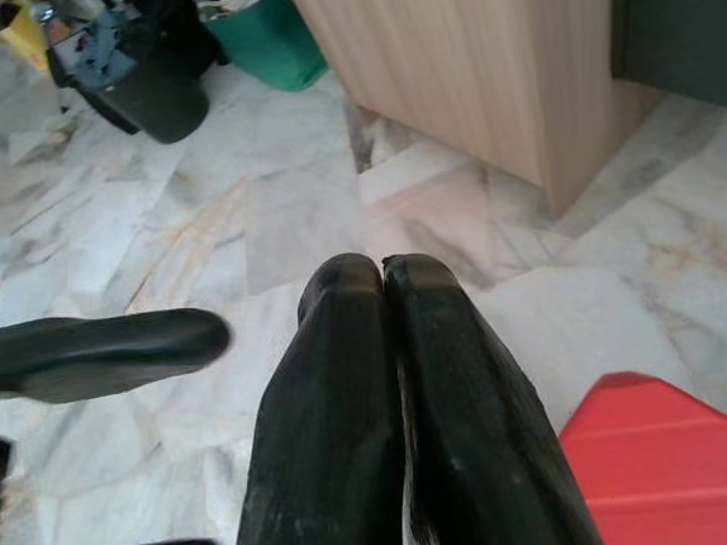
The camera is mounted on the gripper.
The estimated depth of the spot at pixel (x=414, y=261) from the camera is 9 cm.
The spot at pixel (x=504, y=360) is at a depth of 7 cm.
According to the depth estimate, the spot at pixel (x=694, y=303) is 82 cm from the camera.
